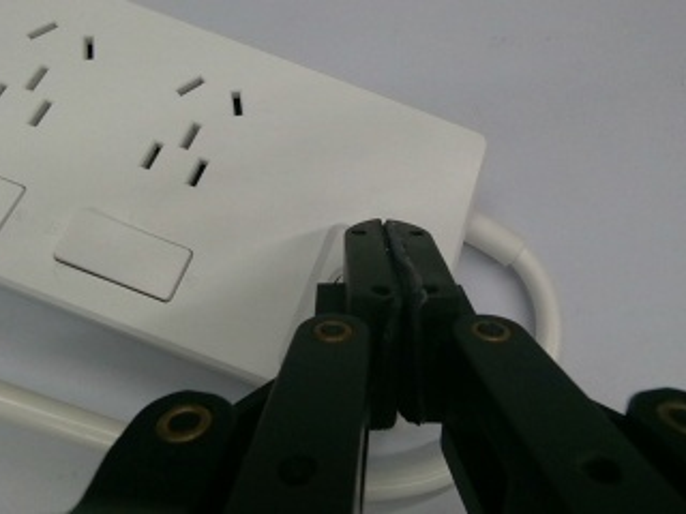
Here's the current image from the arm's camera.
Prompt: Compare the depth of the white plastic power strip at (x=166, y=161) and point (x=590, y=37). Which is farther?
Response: point (x=590, y=37)

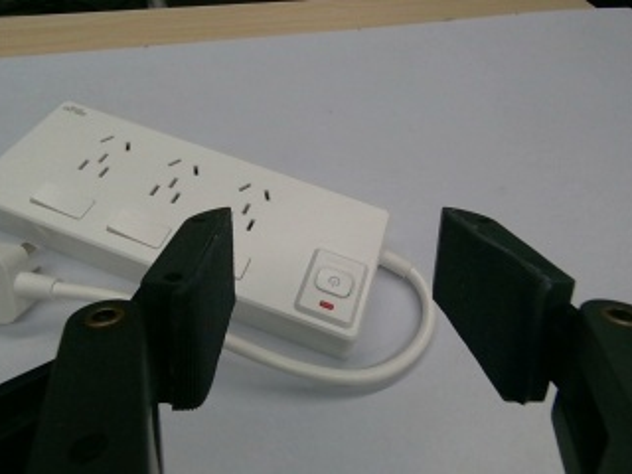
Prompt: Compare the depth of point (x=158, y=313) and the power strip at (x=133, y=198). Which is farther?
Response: the power strip at (x=133, y=198)

